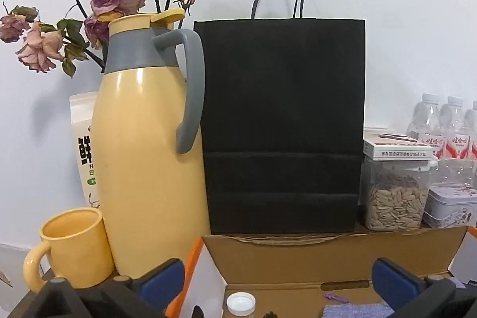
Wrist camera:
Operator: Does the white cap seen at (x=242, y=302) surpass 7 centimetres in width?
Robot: No.
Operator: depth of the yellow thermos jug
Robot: 27.8 centimetres.
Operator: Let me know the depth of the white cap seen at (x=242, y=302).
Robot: 28.7 centimetres.
